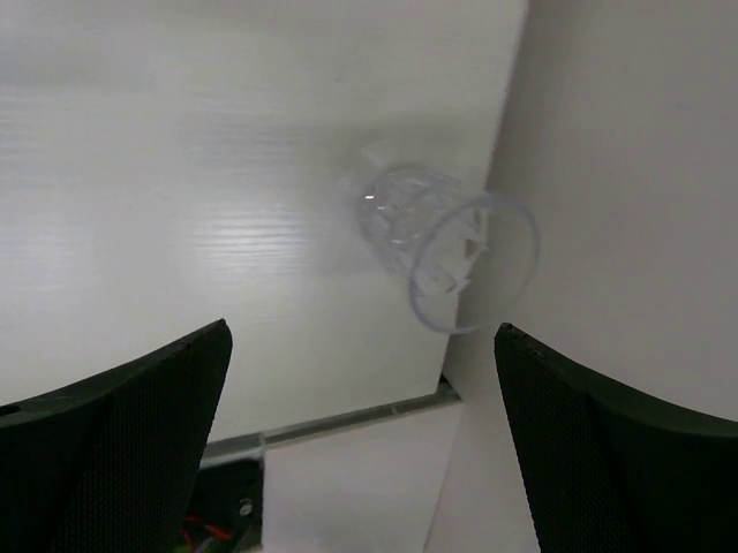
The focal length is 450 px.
The spot at [675, 247] from the spot at [541, 471], distance (cm)? Round it. Number only. 21
How far is the spot at [195, 324] located from the spot at [103, 343] (cm)? Round it. Number only. 5
Please determine how far apart the spot at [437, 346] and the spot at [506, 353] are. (Unit: cm) Round it. Number only. 26
